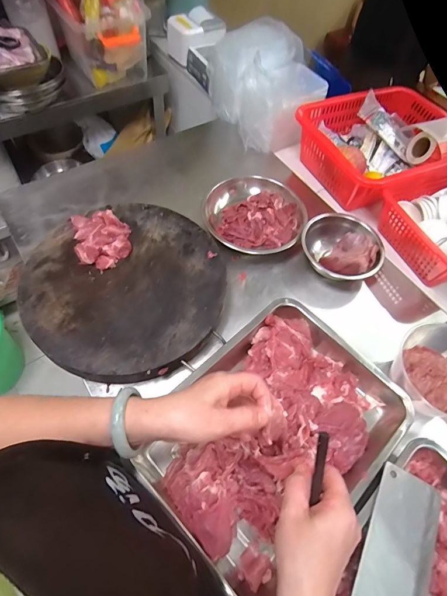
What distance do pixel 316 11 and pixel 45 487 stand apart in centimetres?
190.5

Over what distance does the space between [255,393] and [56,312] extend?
35.8 cm

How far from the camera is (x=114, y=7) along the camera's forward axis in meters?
0.79

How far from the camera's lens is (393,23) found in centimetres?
109.1

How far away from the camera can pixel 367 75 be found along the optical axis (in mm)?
1223

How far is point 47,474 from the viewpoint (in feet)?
0.78

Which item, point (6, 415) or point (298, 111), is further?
point (298, 111)

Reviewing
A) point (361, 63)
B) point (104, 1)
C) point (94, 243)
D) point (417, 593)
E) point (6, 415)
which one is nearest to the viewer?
point (6, 415)

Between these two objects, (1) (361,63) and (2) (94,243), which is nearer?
(2) (94,243)

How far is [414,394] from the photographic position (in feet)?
1.68

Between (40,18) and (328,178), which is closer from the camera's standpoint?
(328,178)

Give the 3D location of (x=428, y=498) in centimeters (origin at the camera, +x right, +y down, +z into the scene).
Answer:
(25.7, 25.1, 43.3)

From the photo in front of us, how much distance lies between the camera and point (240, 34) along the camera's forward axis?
74.9cm

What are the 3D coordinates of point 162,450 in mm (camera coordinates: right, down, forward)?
(-89, 224, 503)

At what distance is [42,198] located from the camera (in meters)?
0.71

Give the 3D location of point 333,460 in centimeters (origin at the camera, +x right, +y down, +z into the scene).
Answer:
(14.9, 22.0, 46.5)

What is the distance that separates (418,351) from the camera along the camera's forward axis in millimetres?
559

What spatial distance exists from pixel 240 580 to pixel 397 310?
544mm

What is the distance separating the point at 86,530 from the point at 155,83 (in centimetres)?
104.3

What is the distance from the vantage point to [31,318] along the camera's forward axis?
0.53m

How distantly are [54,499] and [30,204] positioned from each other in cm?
62.1

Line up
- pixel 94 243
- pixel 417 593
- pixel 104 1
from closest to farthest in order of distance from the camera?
pixel 417 593, pixel 94 243, pixel 104 1

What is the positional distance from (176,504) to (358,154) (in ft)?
2.24
